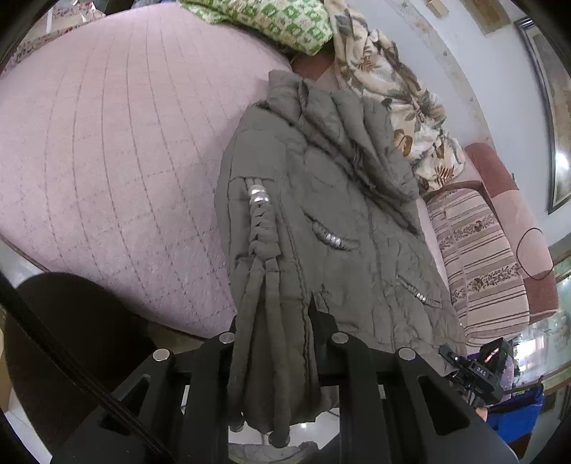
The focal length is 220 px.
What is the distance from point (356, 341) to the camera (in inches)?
3.12

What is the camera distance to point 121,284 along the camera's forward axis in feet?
0.427

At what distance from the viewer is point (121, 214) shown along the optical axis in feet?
0.472

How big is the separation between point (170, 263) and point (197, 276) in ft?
0.084

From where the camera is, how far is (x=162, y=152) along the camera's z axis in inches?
7.22

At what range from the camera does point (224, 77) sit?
0.994ft

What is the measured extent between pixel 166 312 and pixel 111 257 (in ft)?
0.202

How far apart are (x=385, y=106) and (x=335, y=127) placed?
510 millimetres

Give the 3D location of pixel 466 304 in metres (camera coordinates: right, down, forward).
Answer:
(0.700, 0.253, 0.601)

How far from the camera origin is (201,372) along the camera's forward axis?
6.2cm

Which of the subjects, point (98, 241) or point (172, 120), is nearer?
point (98, 241)

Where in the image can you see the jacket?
[321,222]

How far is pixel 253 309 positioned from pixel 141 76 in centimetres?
32.8

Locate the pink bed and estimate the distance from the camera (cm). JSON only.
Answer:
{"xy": [107, 143], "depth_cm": 14.6}

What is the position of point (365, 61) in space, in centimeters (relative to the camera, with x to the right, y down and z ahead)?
(27.0, -58.6, 51.2)

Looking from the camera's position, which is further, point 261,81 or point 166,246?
point 261,81

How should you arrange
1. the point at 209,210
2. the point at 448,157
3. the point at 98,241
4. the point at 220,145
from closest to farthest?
the point at 98,241 < the point at 209,210 < the point at 220,145 < the point at 448,157

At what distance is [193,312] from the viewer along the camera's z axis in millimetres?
163

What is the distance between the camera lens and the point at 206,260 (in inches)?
7.17
